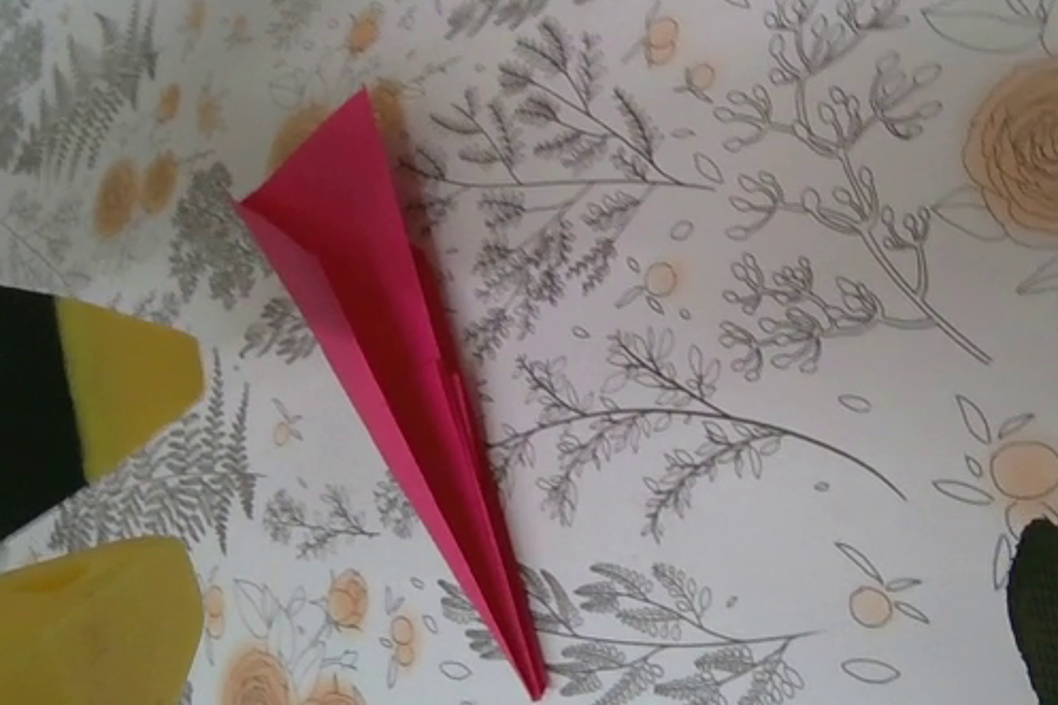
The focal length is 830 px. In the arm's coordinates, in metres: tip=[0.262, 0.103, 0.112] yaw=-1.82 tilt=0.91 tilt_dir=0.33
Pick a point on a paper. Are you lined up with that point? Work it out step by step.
Paper: at (326, 222)
Where the gripper would land if lowered vertically: (888, 529)
Error right in the image ≈ -0.171 m
Error up in the image ≈ 0.098 m
Image right, in the arm's axes = (cos(yaw), sin(yaw)) = (cos(-1.82), sin(-1.82)) = (-0.247, -0.969)
Image up, in the arm's axes = (-sin(yaw), cos(yaw)) = (0.969, -0.247)
Move = error right × image right + error up × image up = -0.171 × (-0.247, -0.969) + 0.098 × (0.969, -0.247) = (0.137, 0.141) m
New position = tip + move = (0.262, 0.103) + (0.137, 0.141) = (0.399, 0.244) m
Distance to move = √(0.137² + 0.141²) = 0.197 m
Lined up (within 0.02 m)? 0.197 ≥ 0.02, so no
